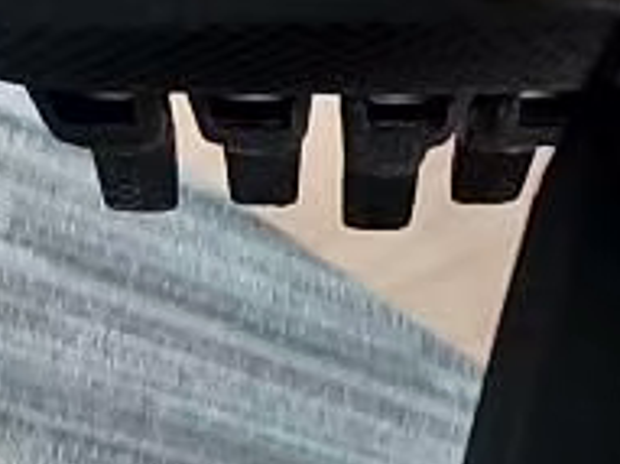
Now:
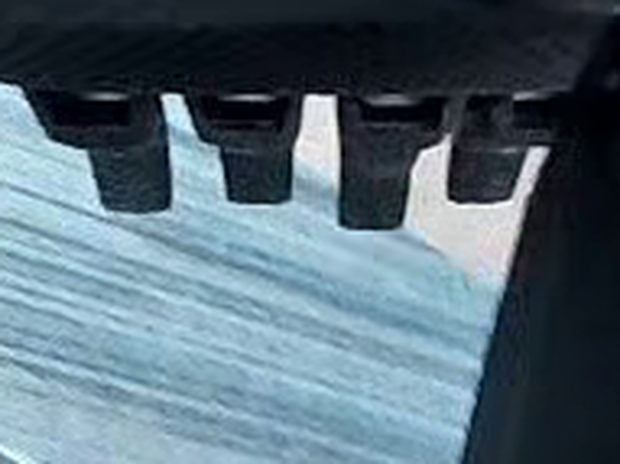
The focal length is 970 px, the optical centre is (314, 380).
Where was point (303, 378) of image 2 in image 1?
[214, 405]
